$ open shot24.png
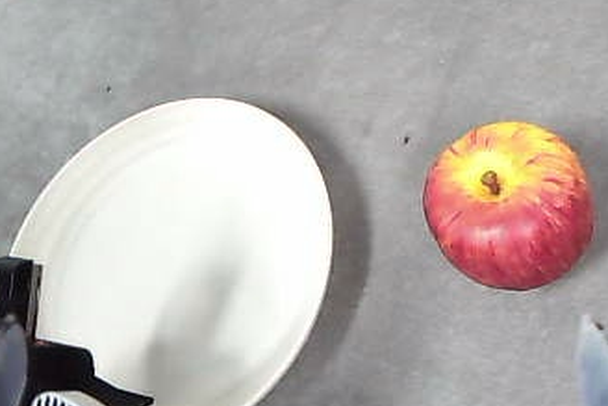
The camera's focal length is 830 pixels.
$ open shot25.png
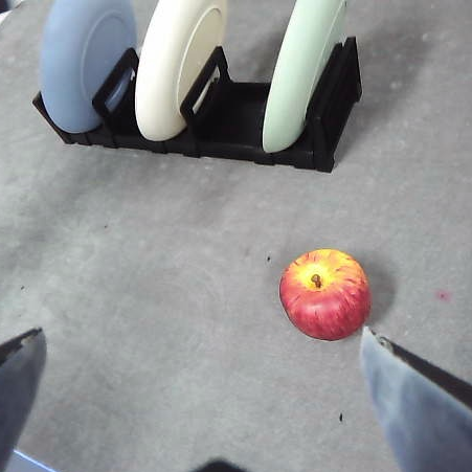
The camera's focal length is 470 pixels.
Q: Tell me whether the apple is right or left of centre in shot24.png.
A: Right.
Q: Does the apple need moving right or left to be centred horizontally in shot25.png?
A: Left.
